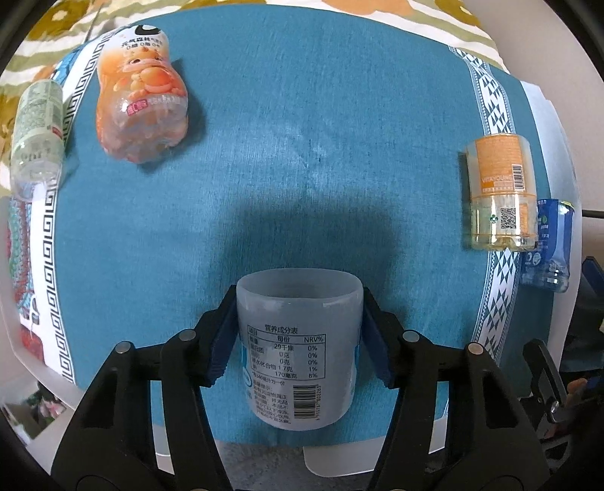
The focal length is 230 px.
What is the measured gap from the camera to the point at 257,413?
0.276ft

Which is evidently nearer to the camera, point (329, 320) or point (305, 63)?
point (329, 320)

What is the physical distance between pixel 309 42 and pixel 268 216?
0.474 feet

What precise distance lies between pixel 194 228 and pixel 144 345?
0.338ft

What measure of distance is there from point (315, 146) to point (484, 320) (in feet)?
0.708

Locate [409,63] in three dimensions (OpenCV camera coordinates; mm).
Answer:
(96, -148, 149)

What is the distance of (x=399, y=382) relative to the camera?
0.061 m

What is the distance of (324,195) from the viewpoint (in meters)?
0.142

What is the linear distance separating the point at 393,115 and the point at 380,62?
0.176 ft

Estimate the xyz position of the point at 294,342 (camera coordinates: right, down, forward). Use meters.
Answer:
(-0.002, 0.041, 0.078)

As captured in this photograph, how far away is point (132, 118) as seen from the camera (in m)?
0.083

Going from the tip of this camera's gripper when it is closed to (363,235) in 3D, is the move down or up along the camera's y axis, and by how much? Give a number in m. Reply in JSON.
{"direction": "up", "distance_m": 0.033}

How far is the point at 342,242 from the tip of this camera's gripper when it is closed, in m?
0.041

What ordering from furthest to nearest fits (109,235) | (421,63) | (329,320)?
(421,63), (109,235), (329,320)

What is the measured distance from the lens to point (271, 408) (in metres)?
0.079

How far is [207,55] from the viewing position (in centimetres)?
13.4

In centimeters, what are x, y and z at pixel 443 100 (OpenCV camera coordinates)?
(12.6, -11.5, 15.1)

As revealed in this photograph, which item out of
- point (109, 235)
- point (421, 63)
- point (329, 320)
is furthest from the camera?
point (421, 63)

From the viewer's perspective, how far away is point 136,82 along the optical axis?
0.077 m

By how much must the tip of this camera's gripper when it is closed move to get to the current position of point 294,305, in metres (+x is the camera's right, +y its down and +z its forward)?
(-0.002, -0.008, -0.051)

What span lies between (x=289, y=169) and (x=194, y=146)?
0.216 feet

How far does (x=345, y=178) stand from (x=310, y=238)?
4.5cm

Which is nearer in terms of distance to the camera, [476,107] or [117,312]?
[117,312]

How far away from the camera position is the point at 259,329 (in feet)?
0.270

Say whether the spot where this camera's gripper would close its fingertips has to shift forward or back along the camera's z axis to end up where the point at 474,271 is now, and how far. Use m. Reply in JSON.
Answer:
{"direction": "forward", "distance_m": 0.024}

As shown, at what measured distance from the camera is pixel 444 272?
0.151 m

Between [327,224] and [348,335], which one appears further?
[327,224]
